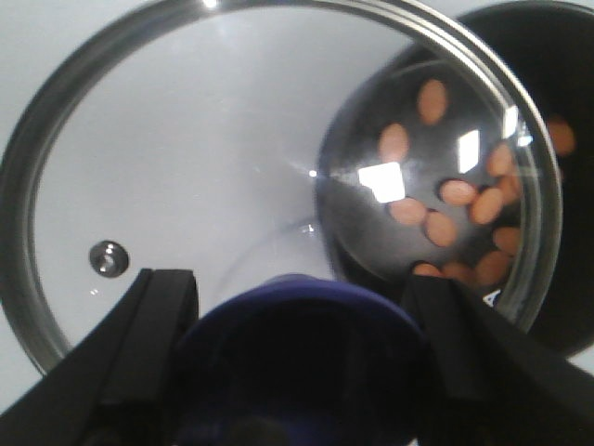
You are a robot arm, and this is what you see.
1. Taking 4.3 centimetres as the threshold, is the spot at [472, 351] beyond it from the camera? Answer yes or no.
yes
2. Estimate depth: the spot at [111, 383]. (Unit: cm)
7.4 centimetres
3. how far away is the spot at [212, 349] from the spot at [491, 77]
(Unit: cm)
12.9 centimetres
